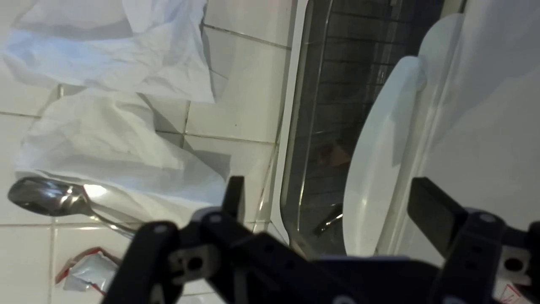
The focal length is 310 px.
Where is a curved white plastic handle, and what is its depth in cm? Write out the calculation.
Pixel: (376, 163)
Edge pixels: (355, 148), (400, 161)
Span in the image = √((400 - 355)² + (161 - 148)²) = 47 px
Real span ≈ 2.6 cm
Distance = focal length · real span / span in the image = 310 · 2.6 / 47 = 17.1 cm
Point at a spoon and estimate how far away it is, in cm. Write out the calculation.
Pixel: (51, 197)
Edge pixels: (71, 214), (79, 185)
Span in the image = √((79 - 71)² + (214 - 185)²) = 30 px
Real span ≈ 2.9 cm
Distance = focal length · real span / span in the image = 310 · 2.9 / 30 = 30.0 cm
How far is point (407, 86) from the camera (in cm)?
16.4
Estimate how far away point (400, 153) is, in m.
0.17
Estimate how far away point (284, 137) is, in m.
0.34
